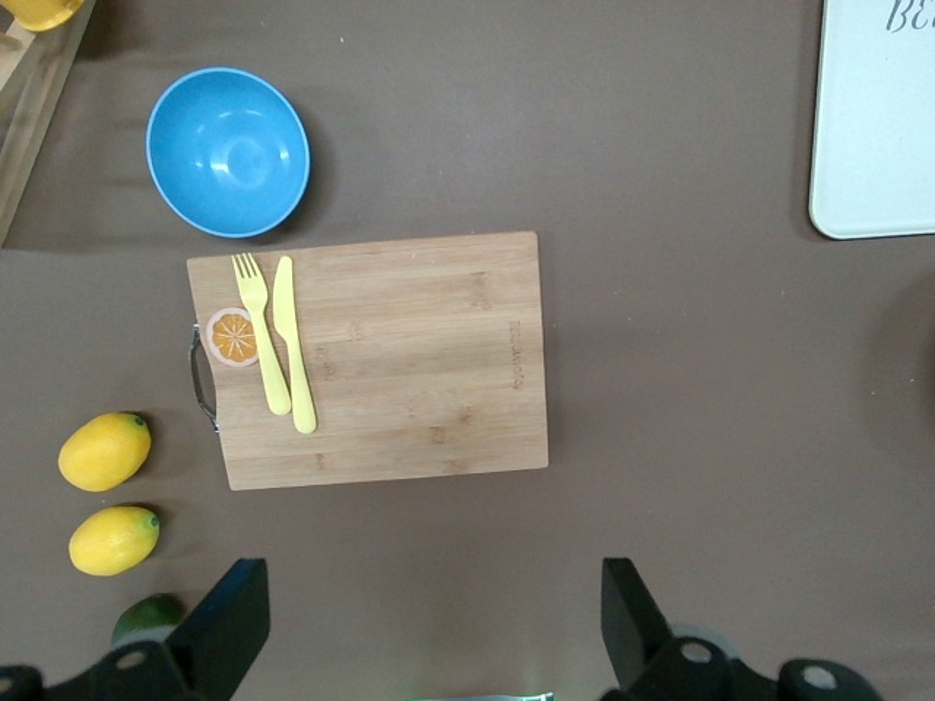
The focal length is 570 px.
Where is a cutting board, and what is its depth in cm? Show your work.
Position in the image: (420, 329)
Endpoints: (212, 373), (543, 349)
Apparent size = √((543 - 212)² + (373 - 349)²) = 332 px
Physical size ≈ 32.3 cm
Depth = focal length × physical size / apparent size = 570 × 32.3 / 332 = 55.5 cm
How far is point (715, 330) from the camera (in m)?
0.563
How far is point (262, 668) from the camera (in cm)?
63.9
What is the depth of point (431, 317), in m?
0.543
